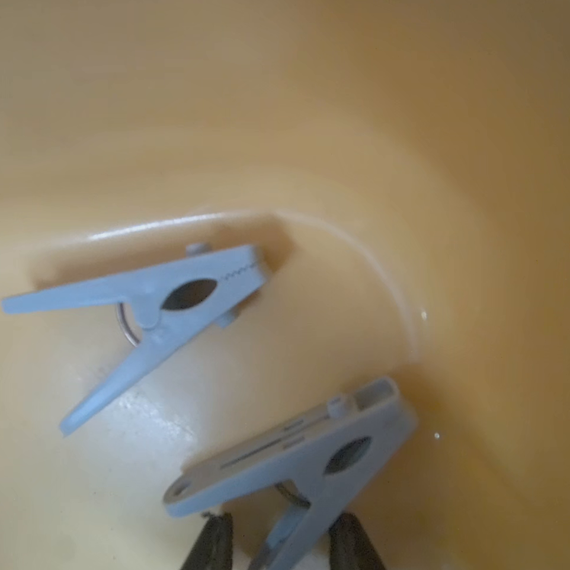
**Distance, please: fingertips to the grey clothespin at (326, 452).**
About 2.7 cm

